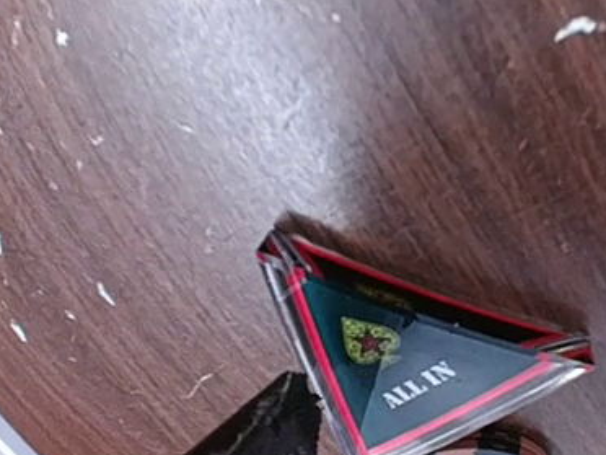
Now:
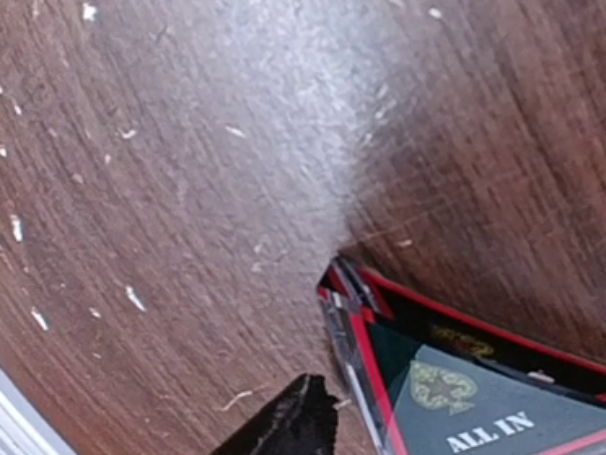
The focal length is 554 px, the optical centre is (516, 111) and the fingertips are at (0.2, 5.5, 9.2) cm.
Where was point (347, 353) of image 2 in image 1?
[288, 316]
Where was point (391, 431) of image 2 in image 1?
[335, 392]
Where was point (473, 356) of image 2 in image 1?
[392, 306]
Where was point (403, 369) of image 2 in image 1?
[336, 326]
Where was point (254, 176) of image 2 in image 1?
[203, 166]
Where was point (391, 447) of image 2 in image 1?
[337, 409]
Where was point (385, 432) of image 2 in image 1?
[329, 394]
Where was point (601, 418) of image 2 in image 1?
[513, 361]
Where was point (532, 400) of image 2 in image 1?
[450, 347]
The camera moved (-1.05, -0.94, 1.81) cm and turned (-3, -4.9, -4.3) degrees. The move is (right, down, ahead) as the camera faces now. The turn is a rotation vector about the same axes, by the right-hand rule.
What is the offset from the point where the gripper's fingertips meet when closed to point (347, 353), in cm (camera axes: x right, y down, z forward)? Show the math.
In image 1: (288, 316)
Lens distortion: large, but it has little effect on this depth
Without the rotation = (288, 316) rotated by (3, 4.9, 4.3) degrees = (332, 263)
Parallax in y = 263 - 353 = -90 px
Pixels from centre = 263 - 111 = 152 px
Depth = (focal length × move down - pixels from centre × move ahead) / parallax = (554 × (-0.94) - 152 × 1.81) / (-90) = (-520.76 - 275.12) / (-90) = -795.88 / (-90) = 8.8 cm
Right of the camera ≈ -3.0 cm
Down from the camera ≈ 4.3 cm
Offset = (right, down, depth) - fingertips = (-3.0, 4.3, 8.8) - (0.2, 5.5, 9.2) = (-3.2, -1.2, -0.4) cm
Would closing now pinch that exact spot? maybe
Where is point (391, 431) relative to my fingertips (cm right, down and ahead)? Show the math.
In image 1: (335, 392)
Lens distortion: too large to triangulate
Depth by eye ≈ 9.2 cm
Right of the camera ≈ -2.4 cm
Down from the camera ≈ 6.1 cm
Offset = (right, down, depth) - fingertips = (-2.4, 6.1, 9.2) - (0.2, 5.5, 9.2) = (-2.6, 0.6, 0.0) cm
Would closing now pinch that exact spot? maybe
